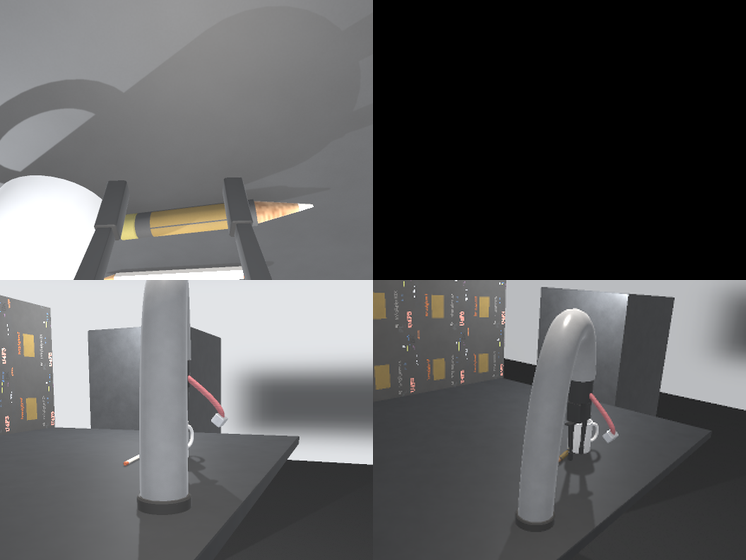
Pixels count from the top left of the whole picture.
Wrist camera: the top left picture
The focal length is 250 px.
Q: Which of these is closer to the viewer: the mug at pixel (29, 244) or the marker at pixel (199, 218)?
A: The mug.
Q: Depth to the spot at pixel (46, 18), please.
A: 9.8 cm.
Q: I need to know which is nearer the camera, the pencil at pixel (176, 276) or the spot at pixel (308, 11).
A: The spot at pixel (308, 11).
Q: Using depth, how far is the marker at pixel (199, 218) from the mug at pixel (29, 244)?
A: 8.9 cm.
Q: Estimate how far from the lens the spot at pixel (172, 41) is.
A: 10.1 cm.
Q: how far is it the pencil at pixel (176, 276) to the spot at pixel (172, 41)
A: 19.3 cm.
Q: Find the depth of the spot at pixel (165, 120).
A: 12.5 cm.
